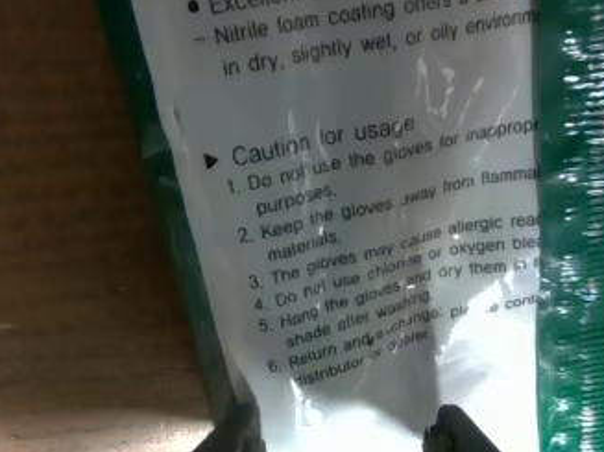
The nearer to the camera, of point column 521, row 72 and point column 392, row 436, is point column 521, row 72.
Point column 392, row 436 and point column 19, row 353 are 0.059 m apart.
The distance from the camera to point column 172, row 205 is 0.082 m.
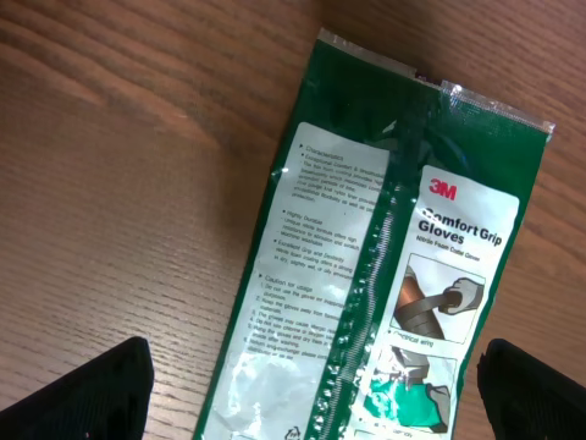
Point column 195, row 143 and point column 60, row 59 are 0.076 m apart.
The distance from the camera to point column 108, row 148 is 0.202 m.
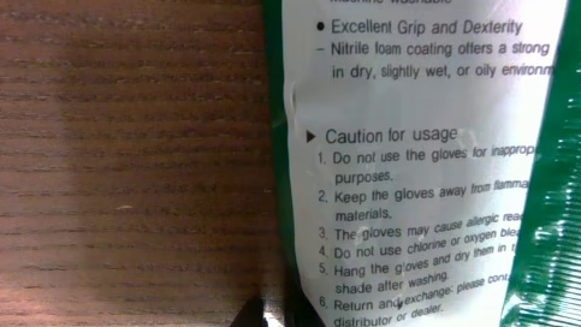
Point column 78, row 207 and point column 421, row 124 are 0.074 m apart.
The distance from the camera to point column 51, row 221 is 0.081 m.
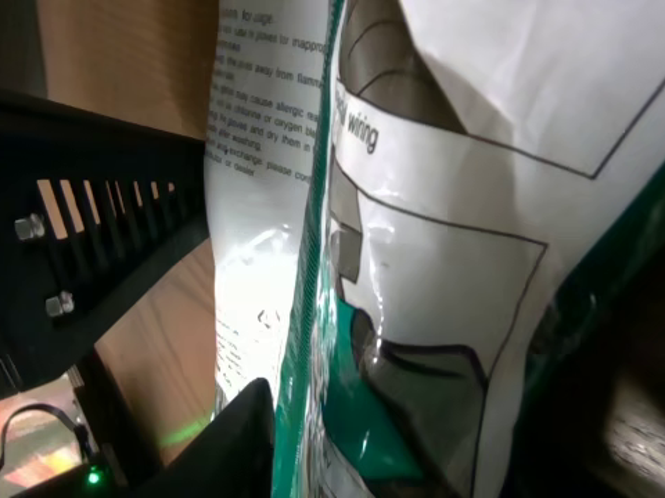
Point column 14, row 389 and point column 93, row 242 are 0.038 m apart.
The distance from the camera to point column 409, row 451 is 0.065 m.
